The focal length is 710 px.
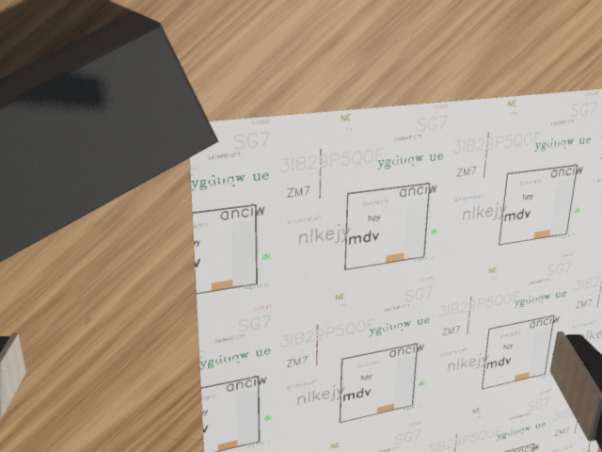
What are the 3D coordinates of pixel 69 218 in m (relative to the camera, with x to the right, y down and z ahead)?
(-0.062, -0.002, 0.189)

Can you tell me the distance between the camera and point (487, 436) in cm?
34.4

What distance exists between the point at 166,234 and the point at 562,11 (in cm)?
17.3

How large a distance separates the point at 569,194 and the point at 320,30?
0.455 ft

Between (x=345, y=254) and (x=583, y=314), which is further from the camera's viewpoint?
(x=583, y=314)

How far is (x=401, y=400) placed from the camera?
31.5 cm

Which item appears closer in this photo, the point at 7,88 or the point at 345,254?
the point at 7,88

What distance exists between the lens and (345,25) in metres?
0.246

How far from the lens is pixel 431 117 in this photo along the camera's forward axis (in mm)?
271

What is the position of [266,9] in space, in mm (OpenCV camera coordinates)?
(-11, -71, 234)

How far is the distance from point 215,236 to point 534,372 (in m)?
0.178

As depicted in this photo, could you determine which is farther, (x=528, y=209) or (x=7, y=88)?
(x=528, y=209)

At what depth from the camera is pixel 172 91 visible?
188mm

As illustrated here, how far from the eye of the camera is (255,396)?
0.285 m

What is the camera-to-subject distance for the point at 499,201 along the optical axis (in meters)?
0.298

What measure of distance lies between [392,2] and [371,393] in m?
0.160

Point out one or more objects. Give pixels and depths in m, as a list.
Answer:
- block [40, 148]: 0.180 m

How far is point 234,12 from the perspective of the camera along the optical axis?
0.230 m
